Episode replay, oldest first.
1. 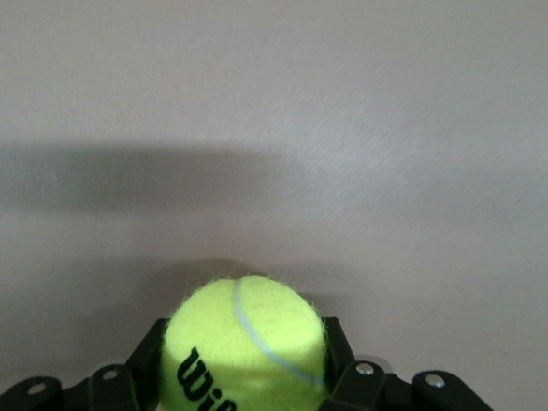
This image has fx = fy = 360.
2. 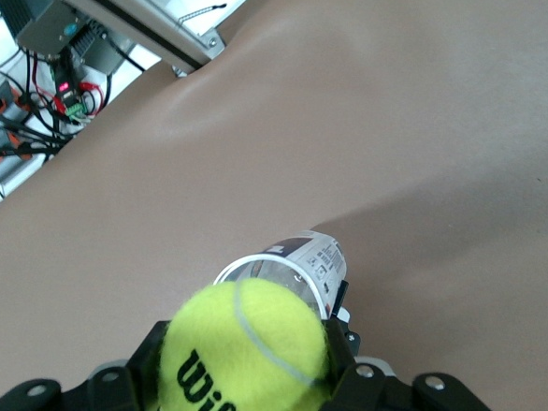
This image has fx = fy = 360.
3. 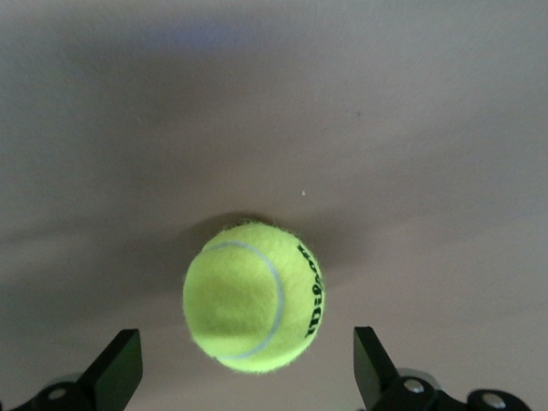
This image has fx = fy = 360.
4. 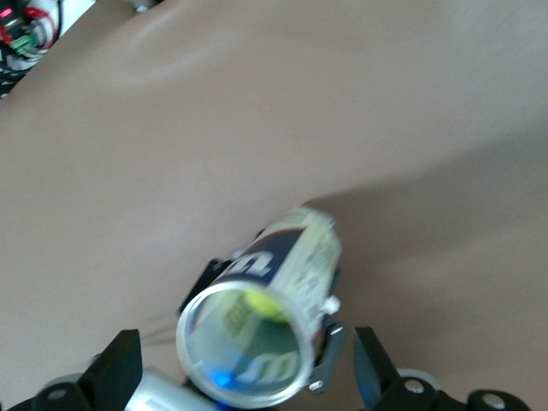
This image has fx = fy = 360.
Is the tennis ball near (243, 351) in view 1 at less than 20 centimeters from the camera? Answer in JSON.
{"result": true}
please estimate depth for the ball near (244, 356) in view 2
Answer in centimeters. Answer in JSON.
{"result_cm": 11.0}
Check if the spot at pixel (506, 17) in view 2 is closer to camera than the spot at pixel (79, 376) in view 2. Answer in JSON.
{"result": true}
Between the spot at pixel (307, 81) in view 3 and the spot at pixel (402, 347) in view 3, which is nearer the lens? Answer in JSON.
{"result": "spot at pixel (307, 81) in view 3"}
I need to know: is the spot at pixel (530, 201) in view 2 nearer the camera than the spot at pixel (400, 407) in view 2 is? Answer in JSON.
{"result": false}
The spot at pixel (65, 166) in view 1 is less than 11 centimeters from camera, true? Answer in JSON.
{"result": false}
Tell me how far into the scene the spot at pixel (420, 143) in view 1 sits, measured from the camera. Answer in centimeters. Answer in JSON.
{"result_cm": 17.5}
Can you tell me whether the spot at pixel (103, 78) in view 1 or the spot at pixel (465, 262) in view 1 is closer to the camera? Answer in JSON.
{"result": "spot at pixel (103, 78) in view 1"}
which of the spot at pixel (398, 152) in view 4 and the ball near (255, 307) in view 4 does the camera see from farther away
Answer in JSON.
{"result": "spot at pixel (398, 152) in view 4"}
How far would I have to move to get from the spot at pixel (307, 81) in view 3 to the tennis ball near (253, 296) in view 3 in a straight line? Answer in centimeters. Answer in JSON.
{"result_cm": 9.6}
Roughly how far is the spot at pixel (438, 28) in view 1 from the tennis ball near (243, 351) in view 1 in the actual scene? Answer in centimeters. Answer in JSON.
{"result_cm": 16.6}
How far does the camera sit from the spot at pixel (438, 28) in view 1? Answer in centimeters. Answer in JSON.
{"result_cm": 17.0}
